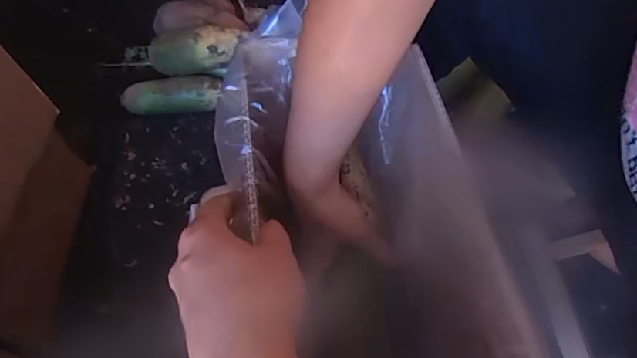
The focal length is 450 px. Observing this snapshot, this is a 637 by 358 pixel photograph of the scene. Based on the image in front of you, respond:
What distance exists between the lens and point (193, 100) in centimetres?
72.1

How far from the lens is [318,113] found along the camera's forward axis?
30.0cm

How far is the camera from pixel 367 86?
28.2 cm

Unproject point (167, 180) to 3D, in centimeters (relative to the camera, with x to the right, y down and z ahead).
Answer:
(-23.1, 0.3, 69.6)

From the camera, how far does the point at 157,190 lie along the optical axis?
68.5 centimetres

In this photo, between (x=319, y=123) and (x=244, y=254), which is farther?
(x=319, y=123)

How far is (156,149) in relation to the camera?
0.728 metres

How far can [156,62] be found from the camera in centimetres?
71.7

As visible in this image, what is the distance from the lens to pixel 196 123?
74.9 cm

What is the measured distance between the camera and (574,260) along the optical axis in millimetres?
603

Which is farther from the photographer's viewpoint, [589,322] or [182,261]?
[589,322]

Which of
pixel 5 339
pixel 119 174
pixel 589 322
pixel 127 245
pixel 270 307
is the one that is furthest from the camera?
pixel 119 174

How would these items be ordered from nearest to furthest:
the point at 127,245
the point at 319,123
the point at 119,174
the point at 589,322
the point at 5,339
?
the point at 319,123, the point at 5,339, the point at 589,322, the point at 127,245, the point at 119,174

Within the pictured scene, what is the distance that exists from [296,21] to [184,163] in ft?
1.364

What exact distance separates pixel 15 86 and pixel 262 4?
49.4 cm

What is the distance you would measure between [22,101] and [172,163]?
22.7 cm

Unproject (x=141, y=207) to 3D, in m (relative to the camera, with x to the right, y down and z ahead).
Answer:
(-0.259, 0.041, 0.666)

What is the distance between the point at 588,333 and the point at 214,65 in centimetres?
64.2

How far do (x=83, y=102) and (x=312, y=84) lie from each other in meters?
0.587

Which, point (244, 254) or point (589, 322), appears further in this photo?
point (589, 322)

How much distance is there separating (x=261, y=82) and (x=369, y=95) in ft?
0.274

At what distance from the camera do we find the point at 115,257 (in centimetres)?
62.0

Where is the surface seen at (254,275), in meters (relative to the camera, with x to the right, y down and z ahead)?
(-0.029, 0.043, 0.205)
